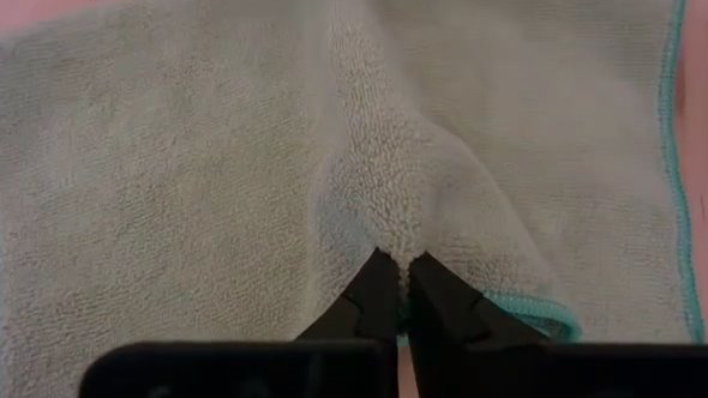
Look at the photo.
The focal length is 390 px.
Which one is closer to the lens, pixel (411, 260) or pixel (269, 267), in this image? pixel (411, 260)
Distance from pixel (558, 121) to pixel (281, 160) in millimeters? around 135 mm
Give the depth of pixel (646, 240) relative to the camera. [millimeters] around 171 mm
